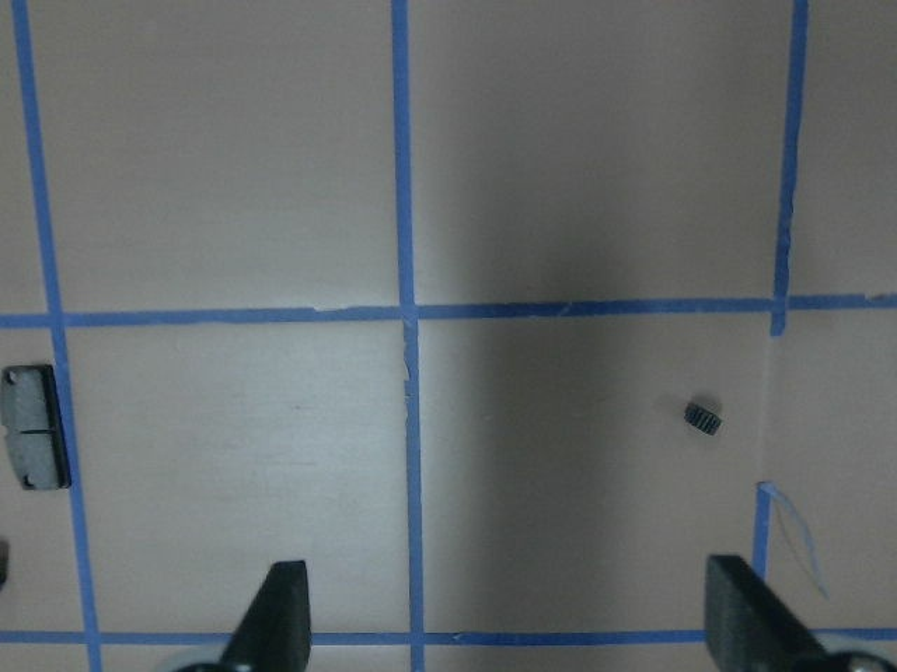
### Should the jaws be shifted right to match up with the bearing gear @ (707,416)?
yes

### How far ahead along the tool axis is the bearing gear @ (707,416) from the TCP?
~24.3 centimetres

